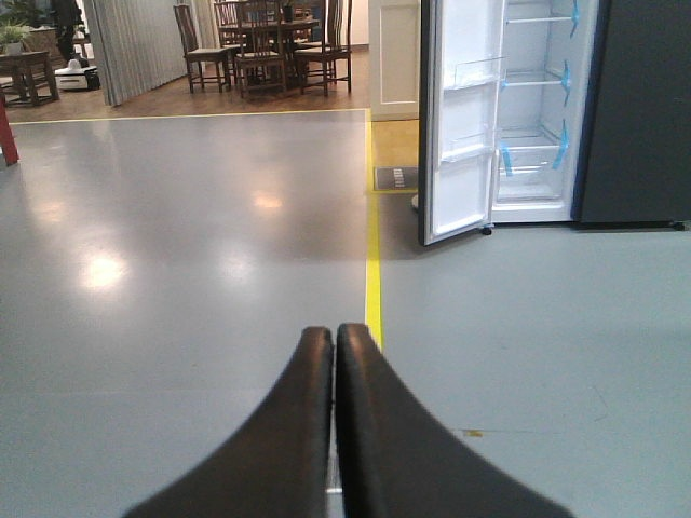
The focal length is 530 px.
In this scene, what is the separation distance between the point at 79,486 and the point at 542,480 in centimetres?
104.0

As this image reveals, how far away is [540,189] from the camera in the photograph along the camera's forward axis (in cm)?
237.2

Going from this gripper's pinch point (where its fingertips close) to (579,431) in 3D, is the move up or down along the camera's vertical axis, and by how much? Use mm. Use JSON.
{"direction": "down", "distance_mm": 439}

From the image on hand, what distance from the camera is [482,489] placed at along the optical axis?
62 millimetres

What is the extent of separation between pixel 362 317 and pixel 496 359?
45.5cm

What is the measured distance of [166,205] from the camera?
2.930 m

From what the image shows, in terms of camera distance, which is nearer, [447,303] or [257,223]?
[447,303]

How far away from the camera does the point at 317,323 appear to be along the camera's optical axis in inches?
70.41

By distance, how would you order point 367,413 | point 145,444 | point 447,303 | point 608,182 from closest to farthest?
1. point 367,413
2. point 145,444
3. point 447,303
4. point 608,182

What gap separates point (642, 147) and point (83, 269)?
234.5 cm

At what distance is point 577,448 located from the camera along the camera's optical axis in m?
1.244

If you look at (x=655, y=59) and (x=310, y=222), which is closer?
(x=655, y=59)

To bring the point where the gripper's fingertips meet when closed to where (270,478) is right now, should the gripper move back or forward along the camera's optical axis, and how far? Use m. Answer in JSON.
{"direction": "back", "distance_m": 0.057}

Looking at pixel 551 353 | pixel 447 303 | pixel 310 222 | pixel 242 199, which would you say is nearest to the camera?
pixel 551 353

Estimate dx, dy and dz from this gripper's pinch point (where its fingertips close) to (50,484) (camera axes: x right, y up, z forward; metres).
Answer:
(-0.654, -0.545, 1.126)

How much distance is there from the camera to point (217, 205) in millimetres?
2882

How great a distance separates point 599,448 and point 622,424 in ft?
0.366

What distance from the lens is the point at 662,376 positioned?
145.1 centimetres

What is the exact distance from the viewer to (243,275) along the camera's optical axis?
6.986ft

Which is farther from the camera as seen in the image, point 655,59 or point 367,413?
point 655,59

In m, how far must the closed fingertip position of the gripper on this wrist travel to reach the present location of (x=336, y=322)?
1.681

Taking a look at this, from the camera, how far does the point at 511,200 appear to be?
2.400 metres

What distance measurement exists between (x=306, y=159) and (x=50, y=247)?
169.0 cm

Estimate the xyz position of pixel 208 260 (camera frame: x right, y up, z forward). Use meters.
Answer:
(-0.526, -0.106, 2.275)

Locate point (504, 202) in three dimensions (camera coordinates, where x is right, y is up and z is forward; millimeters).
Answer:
(773, 151, 2404)

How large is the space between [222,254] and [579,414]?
4.970 ft

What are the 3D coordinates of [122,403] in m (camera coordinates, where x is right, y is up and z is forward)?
(-0.581, -0.463, 1.489)
